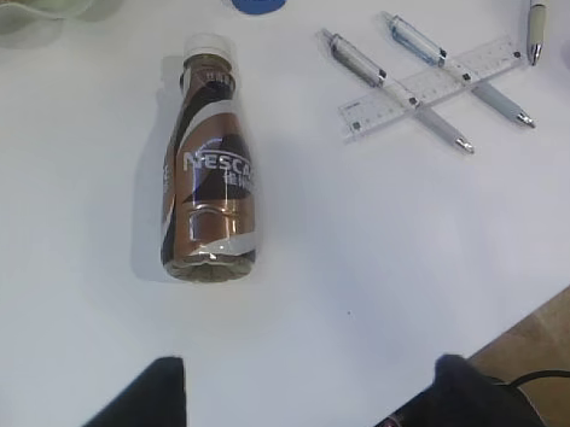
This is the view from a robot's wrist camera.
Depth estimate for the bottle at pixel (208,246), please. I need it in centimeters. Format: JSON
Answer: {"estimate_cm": 34.4}
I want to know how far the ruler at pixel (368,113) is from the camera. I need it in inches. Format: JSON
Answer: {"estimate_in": 17.2}
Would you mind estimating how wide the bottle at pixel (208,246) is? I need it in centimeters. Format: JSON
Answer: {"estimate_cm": 5.1}
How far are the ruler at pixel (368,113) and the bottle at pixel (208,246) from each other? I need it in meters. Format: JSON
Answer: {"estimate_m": 0.171}
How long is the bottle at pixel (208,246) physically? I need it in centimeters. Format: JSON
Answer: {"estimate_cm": 16.7}
